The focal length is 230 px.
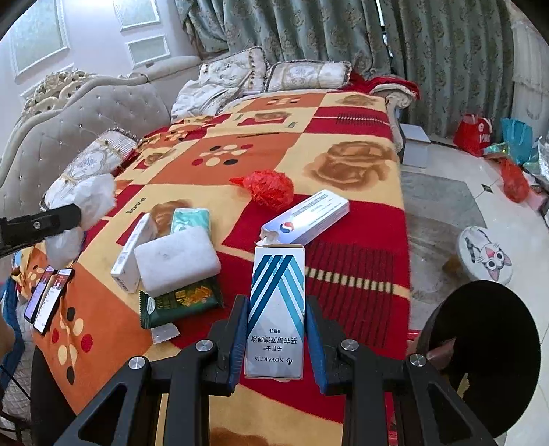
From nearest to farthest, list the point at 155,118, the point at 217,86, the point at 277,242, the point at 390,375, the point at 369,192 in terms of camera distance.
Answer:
the point at 390,375
the point at 277,242
the point at 369,192
the point at 155,118
the point at 217,86

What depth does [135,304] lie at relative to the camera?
0.242m

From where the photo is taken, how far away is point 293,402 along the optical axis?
14.3 centimetres

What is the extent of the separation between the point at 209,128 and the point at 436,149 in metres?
1.657

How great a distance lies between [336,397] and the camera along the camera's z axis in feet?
0.458

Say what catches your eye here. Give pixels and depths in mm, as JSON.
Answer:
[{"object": "long white box", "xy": [129, 252], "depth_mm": 256}, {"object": "small blue-striped carton", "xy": [276, 307], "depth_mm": 105}, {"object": "white sponge block", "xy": [177, 259], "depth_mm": 228}, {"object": "teal tissue pack", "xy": [191, 219], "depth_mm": 303}, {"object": "white-and-blue box", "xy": [308, 217], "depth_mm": 277}, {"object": "red plastic bag", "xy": [269, 188], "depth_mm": 290}]

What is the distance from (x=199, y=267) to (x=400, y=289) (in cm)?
21.3

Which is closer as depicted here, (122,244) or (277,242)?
(277,242)

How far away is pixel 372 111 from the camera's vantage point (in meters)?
0.635

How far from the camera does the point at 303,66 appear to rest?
1.412 metres

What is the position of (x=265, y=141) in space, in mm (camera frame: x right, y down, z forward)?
(-22, -200, 536)

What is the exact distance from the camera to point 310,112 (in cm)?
67.9

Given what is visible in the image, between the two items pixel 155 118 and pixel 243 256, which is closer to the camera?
pixel 243 256

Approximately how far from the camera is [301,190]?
1.166 ft

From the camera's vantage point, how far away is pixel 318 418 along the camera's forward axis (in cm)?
12.9

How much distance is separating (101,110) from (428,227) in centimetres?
190.2

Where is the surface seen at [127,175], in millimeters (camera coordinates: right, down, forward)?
(-669, -234, 871)

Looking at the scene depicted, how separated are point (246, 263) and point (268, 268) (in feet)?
0.496
